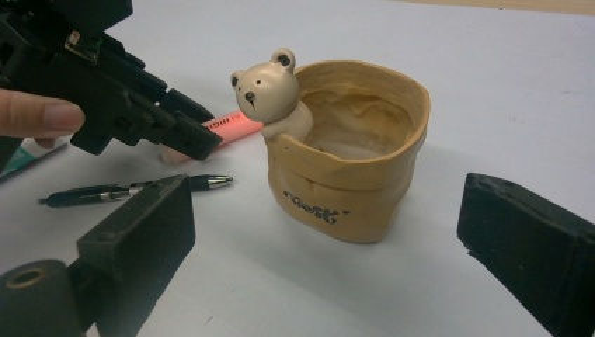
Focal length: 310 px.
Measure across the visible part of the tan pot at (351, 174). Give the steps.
Physical size: about 9.0 cm
Edge pixels: (310, 224), (380, 66)
Size in pixels = sqrt((380 - 310)^2 + (224 - 66)^2) = 173 px
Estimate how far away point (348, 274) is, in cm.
16.6
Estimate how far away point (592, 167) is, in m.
0.183
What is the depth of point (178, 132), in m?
0.203
